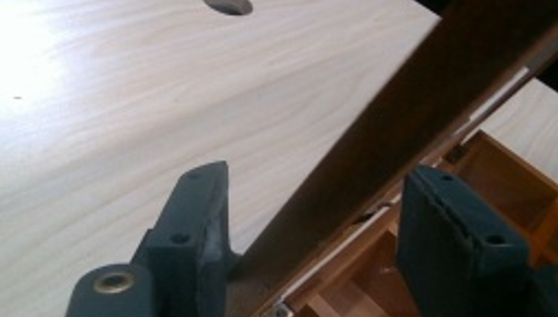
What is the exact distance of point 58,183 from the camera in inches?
10.06

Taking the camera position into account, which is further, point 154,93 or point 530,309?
point 154,93

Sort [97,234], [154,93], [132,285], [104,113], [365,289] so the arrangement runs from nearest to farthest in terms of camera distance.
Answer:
1. [132,285]
2. [97,234]
3. [365,289]
4. [104,113]
5. [154,93]

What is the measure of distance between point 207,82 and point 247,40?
0.255 feet

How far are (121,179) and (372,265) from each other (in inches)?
5.85

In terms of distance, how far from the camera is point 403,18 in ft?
1.794

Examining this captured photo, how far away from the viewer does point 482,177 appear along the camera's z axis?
0.312 meters

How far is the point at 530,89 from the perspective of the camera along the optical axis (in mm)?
516

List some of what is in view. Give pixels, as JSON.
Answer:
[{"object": "lid", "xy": [464, 73]}]

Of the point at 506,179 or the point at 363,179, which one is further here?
the point at 506,179

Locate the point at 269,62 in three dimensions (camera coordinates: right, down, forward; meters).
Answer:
(-0.008, -0.080, 0.401)

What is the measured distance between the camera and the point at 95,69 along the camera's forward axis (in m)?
0.330

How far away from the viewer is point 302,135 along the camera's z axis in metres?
0.347

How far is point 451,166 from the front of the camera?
292 mm

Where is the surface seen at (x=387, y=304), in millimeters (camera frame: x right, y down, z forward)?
(59, 80, 258)

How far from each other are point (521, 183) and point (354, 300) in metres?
0.134

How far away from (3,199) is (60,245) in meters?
0.041

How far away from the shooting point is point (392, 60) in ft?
1.536
